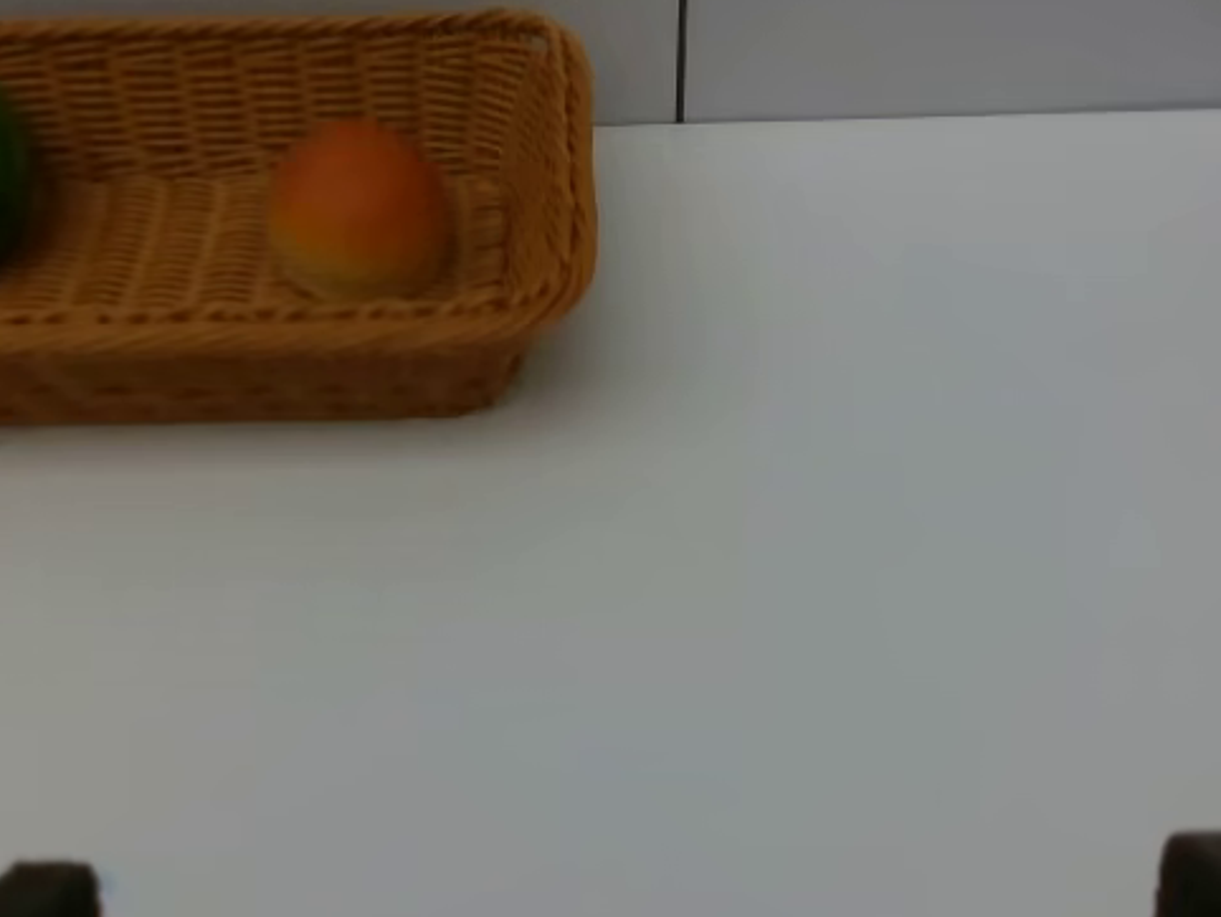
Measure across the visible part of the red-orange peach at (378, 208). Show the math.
Physical size ≈ 6.6 cm
Opposite edges: (269, 208), (452, 208)
Apparent size = 452 − 269 = 183 px
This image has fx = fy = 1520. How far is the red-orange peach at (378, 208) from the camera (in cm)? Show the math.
Depth = focal length × physical size / apparent size = 1520 × 6.6 / 183 = 54.8 cm
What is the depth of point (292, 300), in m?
0.578
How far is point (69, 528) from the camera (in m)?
0.513
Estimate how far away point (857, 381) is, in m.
0.551
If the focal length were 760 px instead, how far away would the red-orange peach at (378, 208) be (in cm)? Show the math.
Depth = focal length × physical size / apparent size = 760 × 6.6 / 183 = 27.4 cm
